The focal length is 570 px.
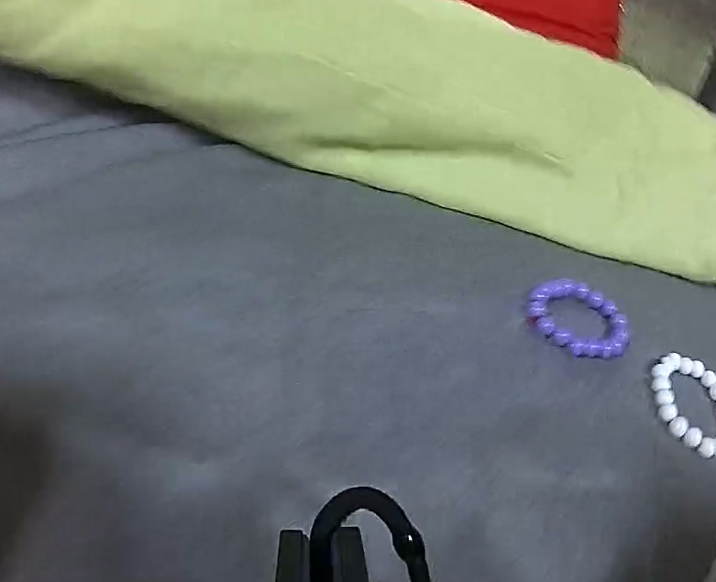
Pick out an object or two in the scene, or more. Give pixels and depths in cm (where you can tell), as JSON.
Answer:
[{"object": "white bead bracelet", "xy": [696, 405]}, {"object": "purple bead bracelet", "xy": [578, 320]}, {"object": "long green pillow", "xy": [292, 75], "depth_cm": 30.8}, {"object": "black cord bracelet", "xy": [372, 517]}, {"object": "grey bedspread", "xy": [146, 323], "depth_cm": 21.9}]

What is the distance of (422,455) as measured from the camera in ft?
0.656

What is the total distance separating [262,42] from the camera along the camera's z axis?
30.0 centimetres

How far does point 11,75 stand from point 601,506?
17.57 inches

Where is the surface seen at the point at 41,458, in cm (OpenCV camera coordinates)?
(-10.5, 5.2, 16.0)

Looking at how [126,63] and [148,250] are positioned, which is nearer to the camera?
[148,250]

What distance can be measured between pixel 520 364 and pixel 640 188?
0.698 ft

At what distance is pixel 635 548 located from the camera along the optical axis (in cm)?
18.5

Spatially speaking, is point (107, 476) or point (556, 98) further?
point (556, 98)

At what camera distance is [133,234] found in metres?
0.261

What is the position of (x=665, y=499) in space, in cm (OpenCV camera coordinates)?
(13.7, 8.4, 20.7)

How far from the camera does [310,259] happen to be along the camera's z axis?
0.275 meters

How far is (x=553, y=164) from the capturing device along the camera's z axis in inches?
14.08

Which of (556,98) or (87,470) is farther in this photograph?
(556,98)

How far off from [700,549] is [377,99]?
0.943ft

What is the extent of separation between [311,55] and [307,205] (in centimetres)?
9.0

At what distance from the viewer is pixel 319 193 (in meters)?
0.327

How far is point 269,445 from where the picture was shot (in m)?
0.188
